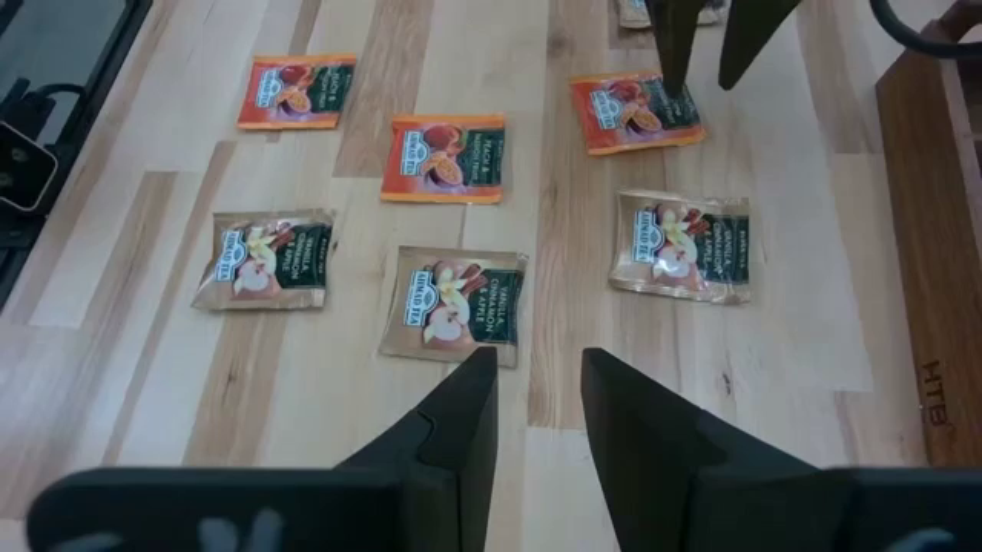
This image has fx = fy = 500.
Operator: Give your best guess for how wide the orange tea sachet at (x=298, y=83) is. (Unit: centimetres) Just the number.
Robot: 7.3
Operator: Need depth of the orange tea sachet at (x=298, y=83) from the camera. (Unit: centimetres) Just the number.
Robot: 34.7
